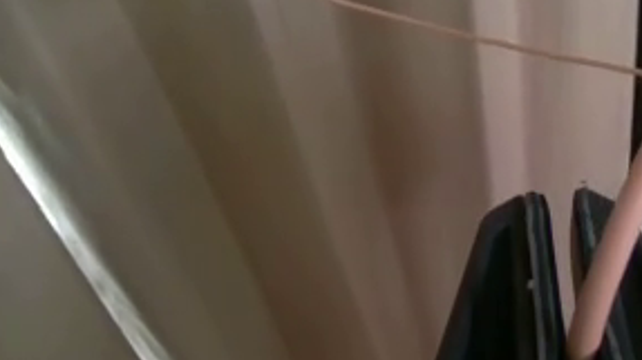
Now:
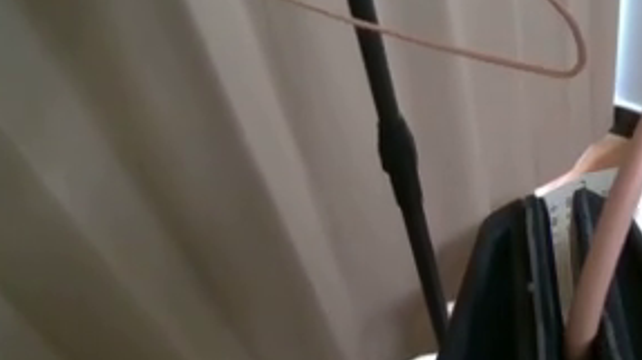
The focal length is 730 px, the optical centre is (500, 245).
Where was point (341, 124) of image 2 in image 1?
[578, 162]
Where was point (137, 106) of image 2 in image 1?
[401, 106]
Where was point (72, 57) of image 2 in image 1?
[360, 51]
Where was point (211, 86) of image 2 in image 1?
[470, 101]
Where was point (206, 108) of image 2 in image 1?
[460, 121]
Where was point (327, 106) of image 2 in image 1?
[570, 142]
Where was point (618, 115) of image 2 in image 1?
out of view
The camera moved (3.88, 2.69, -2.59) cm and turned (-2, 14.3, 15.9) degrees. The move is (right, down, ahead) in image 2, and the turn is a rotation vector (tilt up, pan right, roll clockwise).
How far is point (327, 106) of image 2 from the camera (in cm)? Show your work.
Match in image 1: (570, 142)
Lens distortion: small
Corrected for the turn = (570, 142) rotated by (2, -14.3, -15.9) degrees = (354, 125)
Shift in x = 354 - 327 = 27 px
Pixels from centre = 354 - 500 = -146 px
Depth = (focal length * move right - pixels from centre * move ahead) / shift = (730 * 3.88 - (-146) * (-2.59)) / 27 = (2832.4 - 378.14) / 27 = 2454.26 / 27 = 90.9 cm
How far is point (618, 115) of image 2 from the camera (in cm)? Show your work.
Match in image 1: out of view, so can't triangulate
Depth: about 175.2 cm
